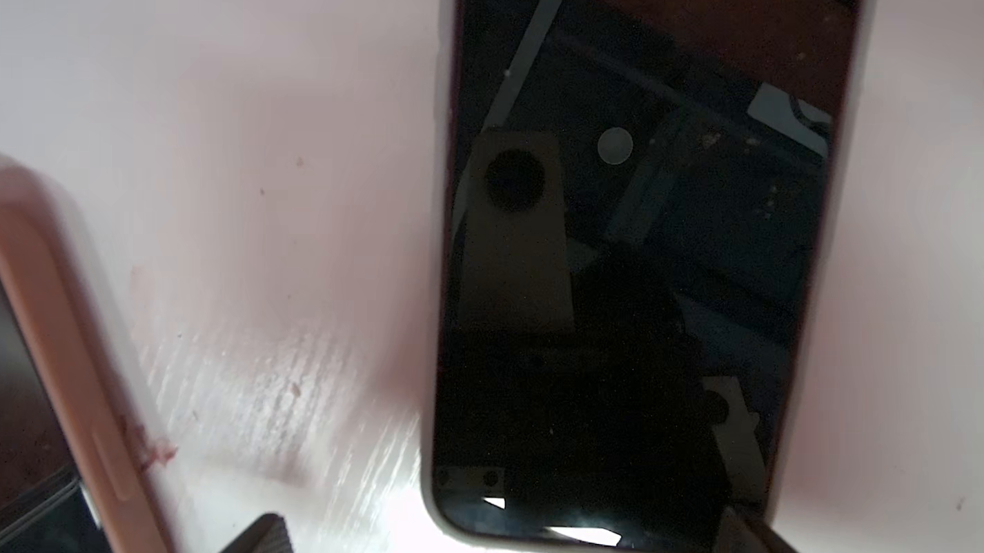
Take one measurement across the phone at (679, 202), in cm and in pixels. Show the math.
Real size ~ 7.6 cm
Edges: (450, 188), (823, 211)
Size in pixels = sqrt((823 - 450)**2 + (211 - 188)**2) = 374 px
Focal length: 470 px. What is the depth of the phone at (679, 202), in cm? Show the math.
Depth = focal length * real size / size in pixels = 470 * 7.6 / 374 = 9.6 cm
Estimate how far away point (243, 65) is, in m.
0.093
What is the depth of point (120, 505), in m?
0.100
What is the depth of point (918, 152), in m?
0.093
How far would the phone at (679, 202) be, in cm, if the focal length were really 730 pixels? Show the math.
Depth = focal length * real size / size in pixels = 730 * 7.6 / 374 = 14.8 cm
